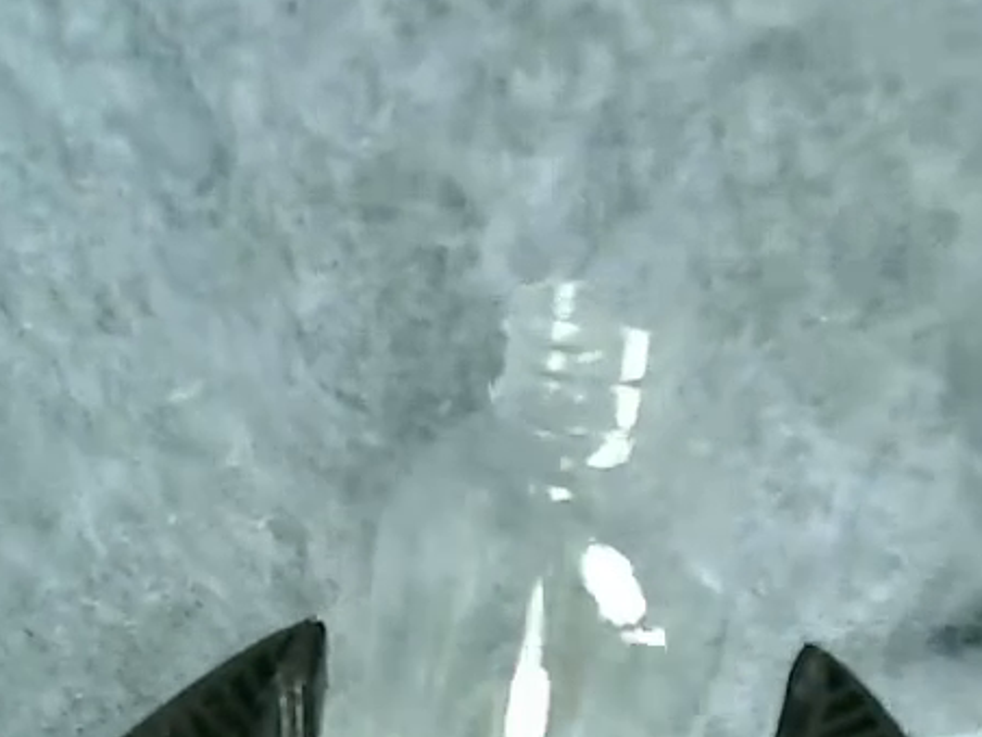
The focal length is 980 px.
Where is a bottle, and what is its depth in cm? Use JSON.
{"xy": [529, 705], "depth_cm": 14.7}
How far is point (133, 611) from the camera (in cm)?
14.4
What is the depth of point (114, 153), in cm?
11.6
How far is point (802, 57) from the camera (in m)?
0.109
